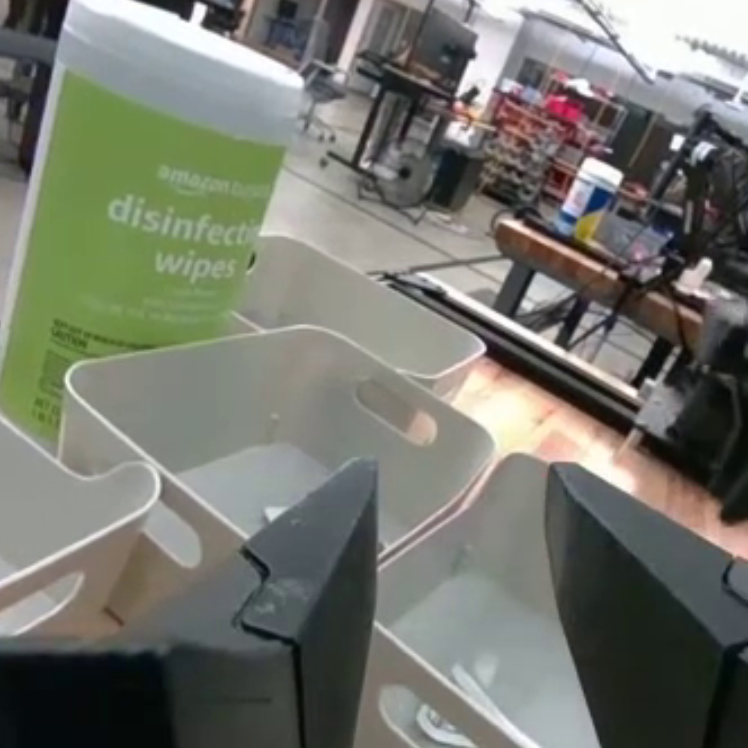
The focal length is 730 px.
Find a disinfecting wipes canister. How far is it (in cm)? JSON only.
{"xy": [167, 125], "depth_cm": 29.3}
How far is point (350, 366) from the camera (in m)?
0.437
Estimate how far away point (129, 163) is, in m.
0.297
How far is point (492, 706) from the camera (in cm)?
32.7
